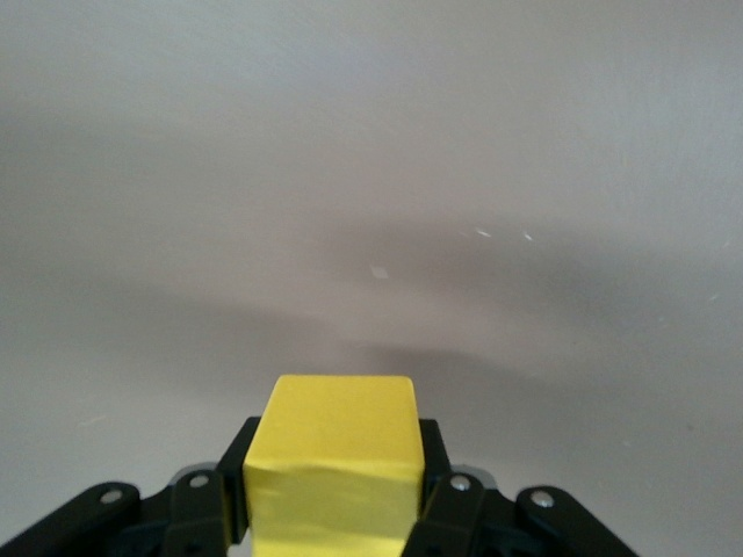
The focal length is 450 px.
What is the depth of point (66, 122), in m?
0.212
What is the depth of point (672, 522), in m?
0.273
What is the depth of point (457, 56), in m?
0.194
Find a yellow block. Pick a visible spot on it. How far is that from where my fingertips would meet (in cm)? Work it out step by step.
Where the fingertips would meet: pixel (344, 443), depth ≈ 16.4 cm
Yellow block: pixel (333, 464), depth ≈ 12.1 cm
Forward = object depth - fingertip depth = 12.1 - 16.4 = -4.3 cm
Right of the fingertips ≈ 0.0 cm
Down from the fingertips ≈ -1.0 cm
Distance = sqrt(forward^2 + right^2 + down^2) = sqrt((-4.3)^2 + 0.0^2 + (-1.0)^2) = 4.4 cm
